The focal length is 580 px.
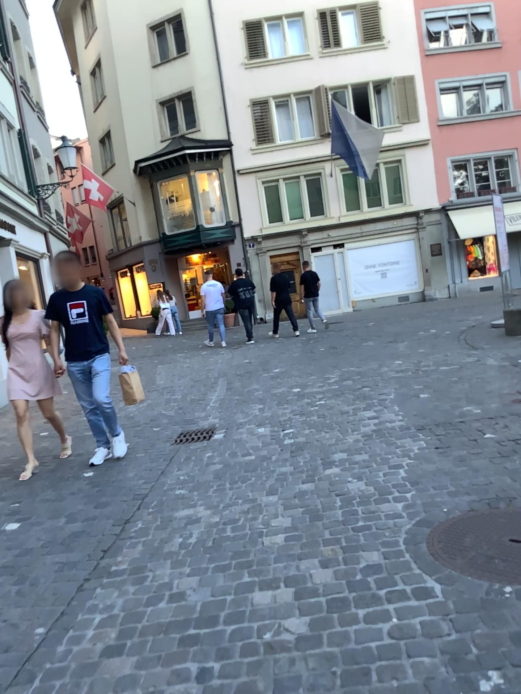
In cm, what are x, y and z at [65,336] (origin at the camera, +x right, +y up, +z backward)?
(-157, 3, -467)

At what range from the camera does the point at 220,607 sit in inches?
91.7

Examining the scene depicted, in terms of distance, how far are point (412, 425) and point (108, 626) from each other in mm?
2751

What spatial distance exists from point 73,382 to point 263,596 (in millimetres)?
2989

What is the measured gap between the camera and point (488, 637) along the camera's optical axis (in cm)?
187

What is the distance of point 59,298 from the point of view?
4.68 metres

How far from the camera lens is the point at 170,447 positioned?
4.99 m

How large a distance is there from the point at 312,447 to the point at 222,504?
1059 millimetres

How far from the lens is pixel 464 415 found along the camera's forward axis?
4.43m

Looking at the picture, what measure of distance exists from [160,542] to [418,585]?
1422 millimetres

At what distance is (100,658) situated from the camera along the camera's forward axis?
2.12 m

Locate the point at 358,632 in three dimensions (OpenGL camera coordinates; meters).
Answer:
(0.35, -1.02, -2.01)

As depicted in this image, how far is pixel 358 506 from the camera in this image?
3064mm

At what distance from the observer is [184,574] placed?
2662mm

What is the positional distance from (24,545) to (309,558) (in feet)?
5.59

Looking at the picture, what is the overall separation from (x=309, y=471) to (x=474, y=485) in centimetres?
107

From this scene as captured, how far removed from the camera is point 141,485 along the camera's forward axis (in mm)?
4066

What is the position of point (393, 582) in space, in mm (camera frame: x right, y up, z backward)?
(530, -962, -2277)
